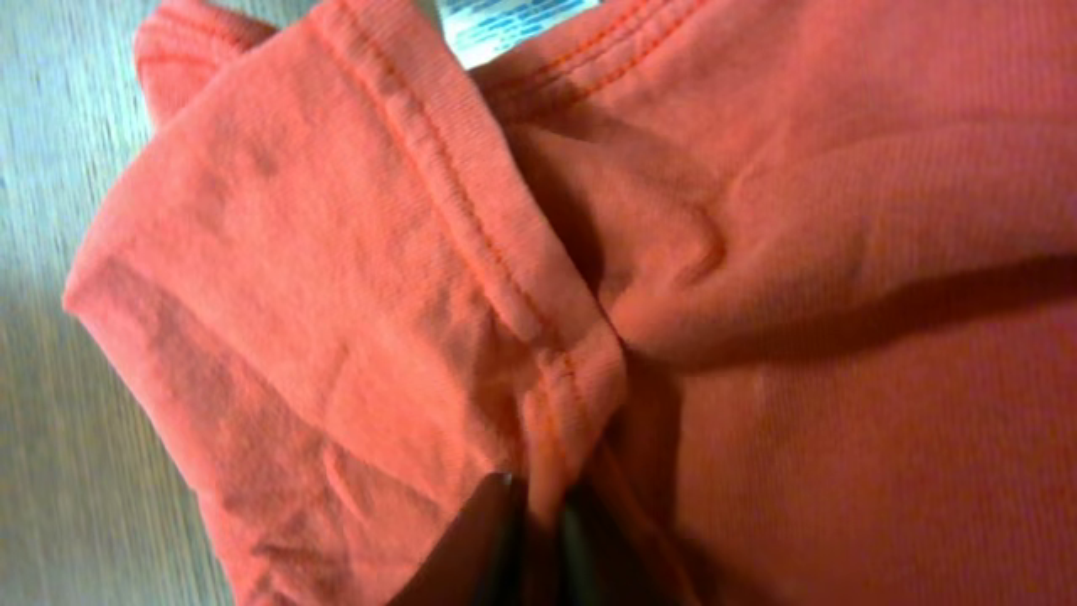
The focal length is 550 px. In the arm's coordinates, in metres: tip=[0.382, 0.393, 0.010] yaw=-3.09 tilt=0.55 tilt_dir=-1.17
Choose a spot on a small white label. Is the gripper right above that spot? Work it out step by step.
Small white label: at (488, 26)
Where the gripper would land: (532, 502)
Error right in the image ≈ -0.011 m
Error up in the image ≈ 0.092 m
Image right, in the arm's axes = (cos(yaw), sin(yaw)) = (cos(-3.09), sin(-3.09)) = (-0.999, -0.052)
Image up, in the arm's axes = (-sin(yaw), cos(yaw)) = (0.052, -0.999)
Move = error right * image right + error up * image up = -0.011 * (-0.999, -0.052) + 0.092 * (0.052, -0.999) = (0.016, -0.091) m
New position = tip + move = (0.382, 0.393) + (0.016, -0.091) = (0.398, 0.302) m
Distance to move = sqrt(0.016^2 + (-0.091)^2) = 0.092 m
Lined up (within 0.02 m)? 0.092 >= 0.02, so no
